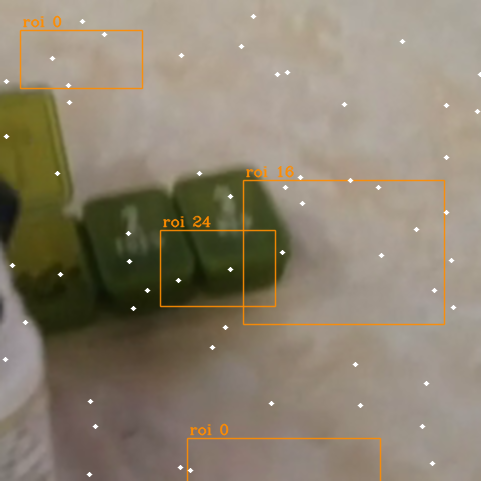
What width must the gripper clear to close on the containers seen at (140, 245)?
0.03 m
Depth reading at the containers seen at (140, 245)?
0.30 m
